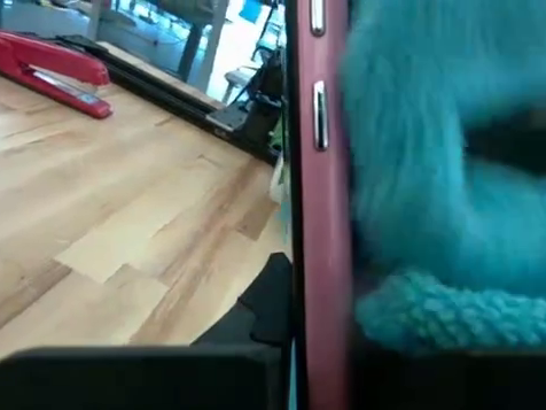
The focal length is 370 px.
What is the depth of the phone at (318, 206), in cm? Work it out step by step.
Actual size ≈ 1.0 cm
Opposite edges: (292, 207), (348, 206)
Size in the image = √((348 - 292)² + (207 - 206)²) = 56 px
Distance = focal length × actual size / size in the image = 370 × 1.0 / 56 = 6.6 cm
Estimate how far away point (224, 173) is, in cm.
51.8
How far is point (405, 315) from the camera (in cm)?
6.2
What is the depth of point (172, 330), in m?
0.277
